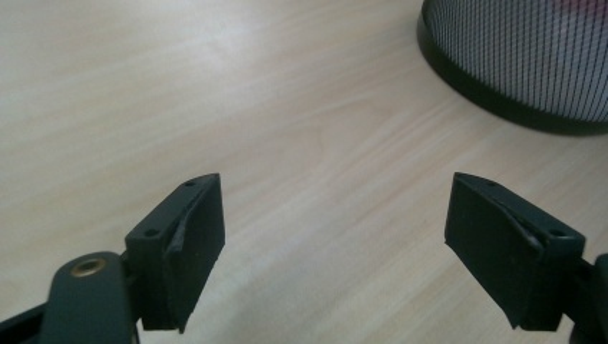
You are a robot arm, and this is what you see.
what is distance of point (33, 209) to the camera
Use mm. about 155mm
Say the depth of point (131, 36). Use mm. about 234mm
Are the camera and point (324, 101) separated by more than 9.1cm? yes
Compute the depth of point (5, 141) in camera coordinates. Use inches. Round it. about 7in
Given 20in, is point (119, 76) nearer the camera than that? yes
